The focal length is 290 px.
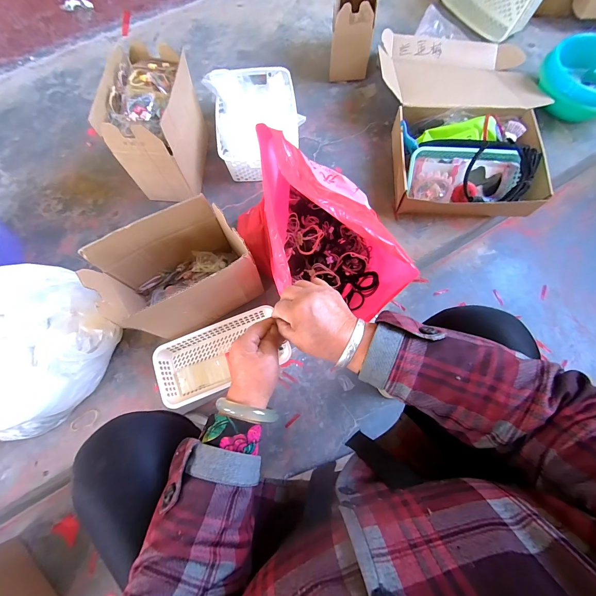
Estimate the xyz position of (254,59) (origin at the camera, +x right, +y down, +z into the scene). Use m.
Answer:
(-0.137, -0.758, 0.917)

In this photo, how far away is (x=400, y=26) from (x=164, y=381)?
1.227 metres

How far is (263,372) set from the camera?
1.075ft

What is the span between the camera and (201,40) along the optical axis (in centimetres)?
94.7

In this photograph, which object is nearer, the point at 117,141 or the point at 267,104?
the point at 117,141

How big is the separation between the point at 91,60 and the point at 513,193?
129.0 cm

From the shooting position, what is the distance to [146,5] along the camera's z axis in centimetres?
96.4

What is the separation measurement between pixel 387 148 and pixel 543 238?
605 millimetres

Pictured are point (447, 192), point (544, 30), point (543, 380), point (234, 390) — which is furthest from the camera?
point (544, 30)

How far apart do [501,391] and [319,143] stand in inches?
29.87

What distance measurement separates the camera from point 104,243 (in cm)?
48.1

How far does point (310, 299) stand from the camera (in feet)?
1.058

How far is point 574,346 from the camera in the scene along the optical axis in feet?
2.671

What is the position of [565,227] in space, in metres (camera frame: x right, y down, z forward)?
(0.886, -0.233, 0.956)

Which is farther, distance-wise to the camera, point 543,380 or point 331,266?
point 331,266

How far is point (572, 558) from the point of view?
6.82 inches

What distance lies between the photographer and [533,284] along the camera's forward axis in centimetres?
88.5

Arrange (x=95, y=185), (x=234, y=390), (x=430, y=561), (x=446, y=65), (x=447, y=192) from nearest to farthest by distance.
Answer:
(x=430, y=561) → (x=234, y=390) → (x=447, y=192) → (x=95, y=185) → (x=446, y=65)

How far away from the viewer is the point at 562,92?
0.796m

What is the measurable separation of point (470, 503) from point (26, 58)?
1518 millimetres

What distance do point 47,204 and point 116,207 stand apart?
0.186 m

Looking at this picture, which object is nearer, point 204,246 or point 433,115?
point 204,246

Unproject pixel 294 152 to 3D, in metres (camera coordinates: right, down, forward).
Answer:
(-0.007, -0.264, 0.524)
